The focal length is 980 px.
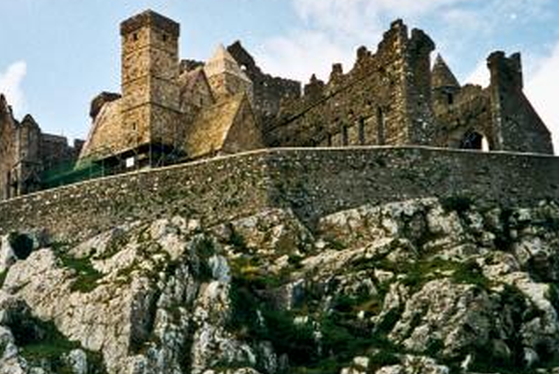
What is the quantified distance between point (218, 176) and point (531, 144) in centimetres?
2003

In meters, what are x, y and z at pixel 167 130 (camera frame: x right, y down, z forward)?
(-6.96, -3.52, 60.83)

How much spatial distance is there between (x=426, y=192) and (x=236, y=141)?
44.0 ft

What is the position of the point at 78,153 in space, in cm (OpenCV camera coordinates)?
(-1430, -239, 6875)

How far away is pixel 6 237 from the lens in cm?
4865

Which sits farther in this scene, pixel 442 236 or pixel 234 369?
pixel 442 236

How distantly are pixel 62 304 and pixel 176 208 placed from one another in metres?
11.6

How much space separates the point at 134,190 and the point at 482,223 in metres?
17.3

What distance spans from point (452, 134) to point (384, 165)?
13.4 metres

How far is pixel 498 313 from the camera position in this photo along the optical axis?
34.2m

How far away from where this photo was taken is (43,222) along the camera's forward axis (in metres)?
51.5

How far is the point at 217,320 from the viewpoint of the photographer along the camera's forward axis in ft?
114

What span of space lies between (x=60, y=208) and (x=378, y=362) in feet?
80.1

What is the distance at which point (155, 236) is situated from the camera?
41520mm

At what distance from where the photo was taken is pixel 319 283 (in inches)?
1533

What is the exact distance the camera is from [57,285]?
39720 mm

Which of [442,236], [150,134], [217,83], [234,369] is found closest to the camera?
[234,369]

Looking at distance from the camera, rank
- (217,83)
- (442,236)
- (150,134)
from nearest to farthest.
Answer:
(442,236)
(150,134)
(217,83)

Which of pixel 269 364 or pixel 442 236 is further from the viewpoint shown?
pixel 442 236

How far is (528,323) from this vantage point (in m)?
33.8

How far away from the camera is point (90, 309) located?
36.7 metres

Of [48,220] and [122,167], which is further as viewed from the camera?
[122,167]

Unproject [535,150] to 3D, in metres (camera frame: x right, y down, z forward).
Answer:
(14.71, -2.11, 58.27)
